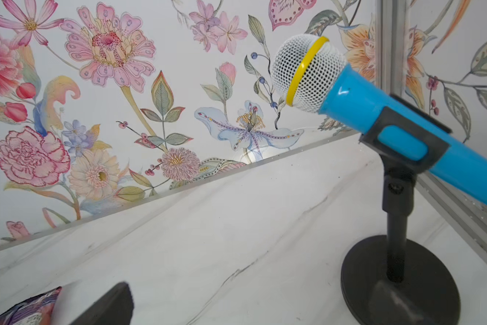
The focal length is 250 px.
Tell me the distance between the camera and the blue toy microphone @ column 382, row 115. Report lengths in millimetres.
Answer: About 162 mm
quick check: the blue toy microphone @ column 382, row 115 left or right of the tool tip
Answer: Right
Operator here: in the gripper camera, should I jog up or down to aim at the blue toy microphone @ column 382, row 115?
Answer: Up
